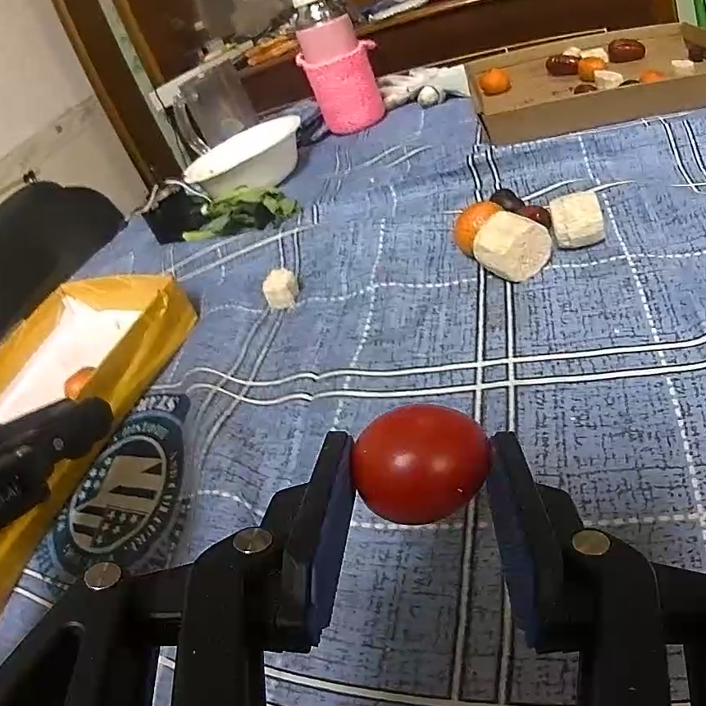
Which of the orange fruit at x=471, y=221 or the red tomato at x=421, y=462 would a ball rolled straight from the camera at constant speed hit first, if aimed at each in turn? the red tomato
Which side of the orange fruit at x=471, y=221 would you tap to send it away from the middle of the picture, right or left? left
